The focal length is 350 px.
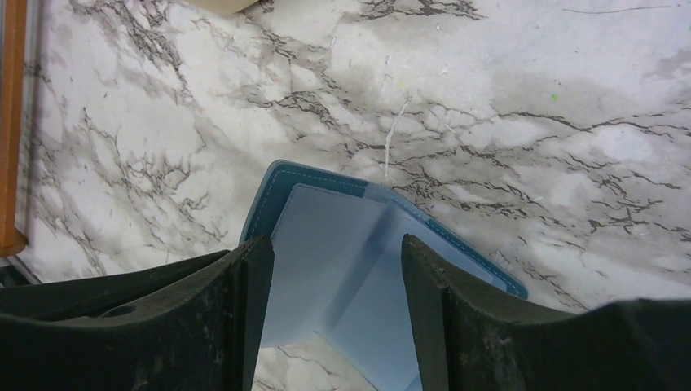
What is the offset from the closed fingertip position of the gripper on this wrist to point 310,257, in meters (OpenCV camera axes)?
(-0.013, 0.011, 0.026)

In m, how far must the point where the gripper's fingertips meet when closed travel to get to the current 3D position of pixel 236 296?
0.06

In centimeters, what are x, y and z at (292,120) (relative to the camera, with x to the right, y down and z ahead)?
(-3.4, -4.8, 21.8)

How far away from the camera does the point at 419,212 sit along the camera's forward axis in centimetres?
18.6

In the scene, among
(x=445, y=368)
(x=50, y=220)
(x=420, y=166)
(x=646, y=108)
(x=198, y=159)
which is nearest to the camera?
(x=445, y=368)

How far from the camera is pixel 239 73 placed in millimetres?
232

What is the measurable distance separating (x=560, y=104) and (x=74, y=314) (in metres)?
0.19

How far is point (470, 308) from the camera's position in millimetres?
71

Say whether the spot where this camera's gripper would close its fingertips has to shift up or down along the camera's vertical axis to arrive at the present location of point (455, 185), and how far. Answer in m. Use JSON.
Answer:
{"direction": "up", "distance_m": 0.025}

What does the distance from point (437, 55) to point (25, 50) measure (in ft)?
1.38

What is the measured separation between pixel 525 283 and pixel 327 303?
0.346 ft

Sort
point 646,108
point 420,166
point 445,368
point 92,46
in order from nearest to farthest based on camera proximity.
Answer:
point 445,368
point 646,108
point 420,166
point 92,46

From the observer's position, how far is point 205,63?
0.24 m

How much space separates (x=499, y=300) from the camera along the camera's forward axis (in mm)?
78

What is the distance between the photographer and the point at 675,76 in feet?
0.44

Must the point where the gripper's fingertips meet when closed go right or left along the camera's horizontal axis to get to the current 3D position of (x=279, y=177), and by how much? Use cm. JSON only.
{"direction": "left", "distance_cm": 2.2}

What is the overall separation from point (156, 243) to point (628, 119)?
32.1cm

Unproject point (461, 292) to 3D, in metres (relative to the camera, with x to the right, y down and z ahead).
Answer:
(0.027, 0.022, 0.084)

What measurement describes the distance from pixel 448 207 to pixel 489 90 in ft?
0.20

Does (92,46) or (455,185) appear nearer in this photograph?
(455,185)

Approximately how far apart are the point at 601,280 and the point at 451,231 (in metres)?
0.07

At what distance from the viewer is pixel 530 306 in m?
0.07

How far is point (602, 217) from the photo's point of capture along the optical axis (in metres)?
0.15

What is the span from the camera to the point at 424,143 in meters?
0.18

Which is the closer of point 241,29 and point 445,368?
point 445,368

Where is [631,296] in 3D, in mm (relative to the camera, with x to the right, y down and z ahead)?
(121, 42, 149)

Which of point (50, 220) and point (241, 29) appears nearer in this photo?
point (241, 29)
